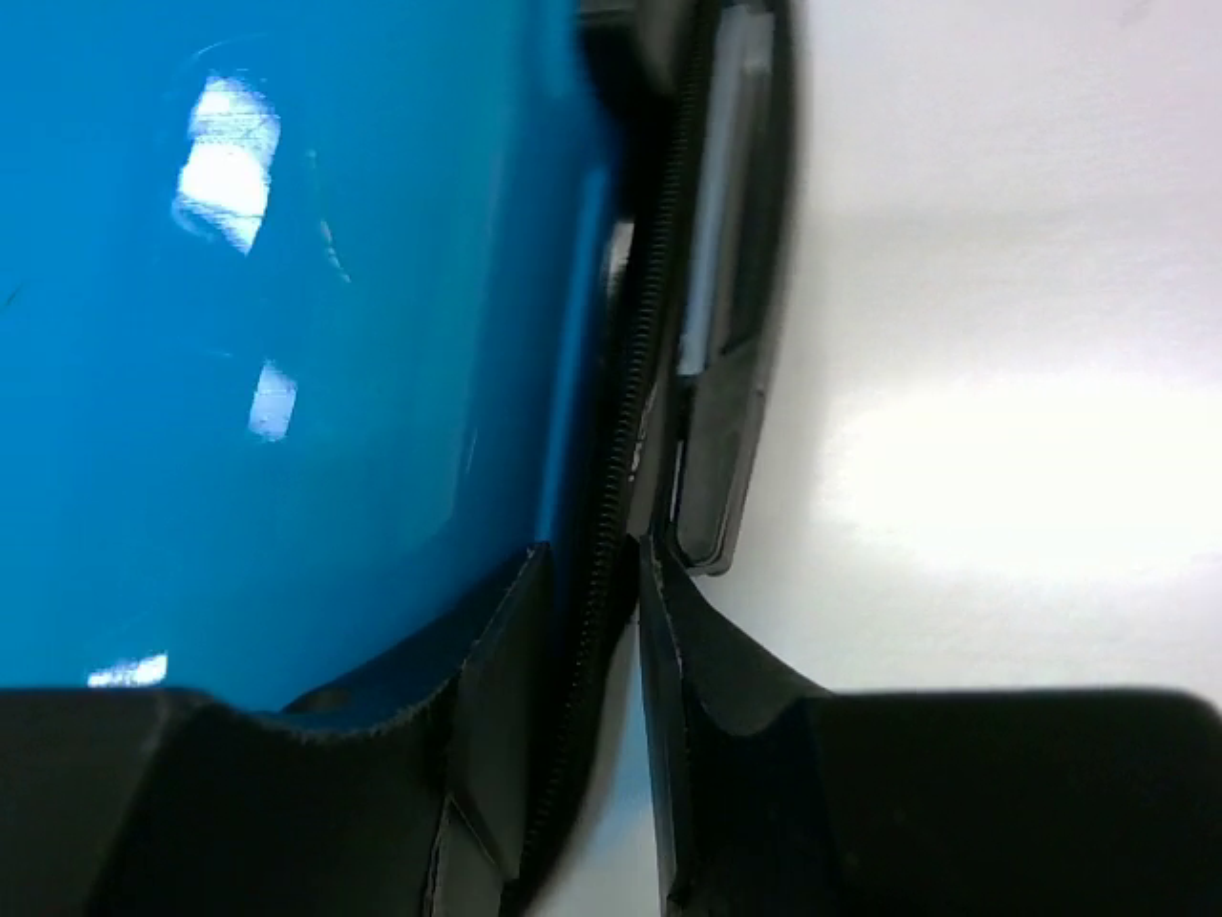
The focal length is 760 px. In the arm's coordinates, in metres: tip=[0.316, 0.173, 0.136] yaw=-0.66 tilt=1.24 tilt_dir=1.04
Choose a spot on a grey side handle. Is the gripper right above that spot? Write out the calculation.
Grey side handle: pixel (736, 363)
Where the gripper would land: (588, 561)
Offset right in the picture ~ 0.031 m
Offset up in the picture ~ 0.038 m
Picture right, in the arm's axes = (cos(yaw), sin(yaw)) = (cos(-0.66), sin(-0.66)) = (0.790, -0.613)
Picture up, in the arm's axes = (-sin(yaw), cos(yaw)) = (0.613, 0.790)
Move = offset right * picture right + offset up * picture up = 0.031 * (0.790, -0.613) + 0.038 * (0.613, 0.790) = (0.048, 0.011) m
Target = tip + move = (0.316, 0.173) + (0.048, 0.011) = (0.364, 0.184) m
Length of the move = sqrt(0.048**2 + 0.011**2) = 0.049 m
Lined up (within 0.02 m)? 0.049 >= 0.02, so no
